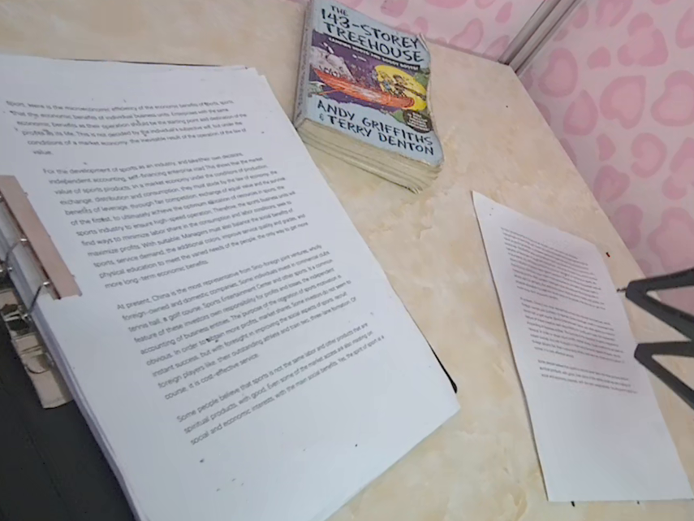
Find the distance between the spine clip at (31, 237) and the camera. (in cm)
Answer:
About 29.8 cm.
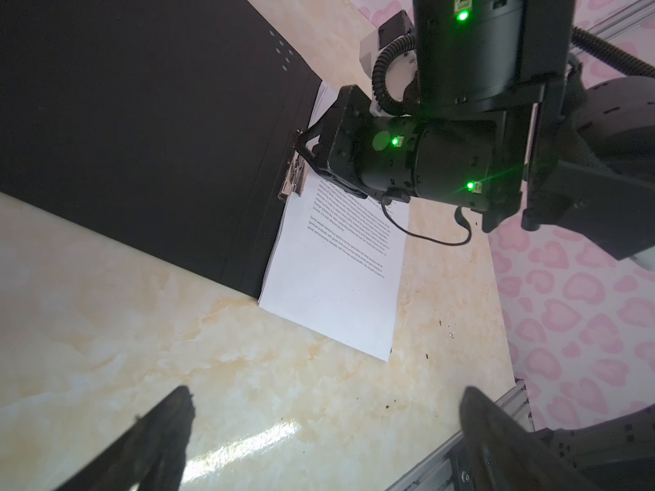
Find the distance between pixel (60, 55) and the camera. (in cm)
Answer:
About 19.5 cm.
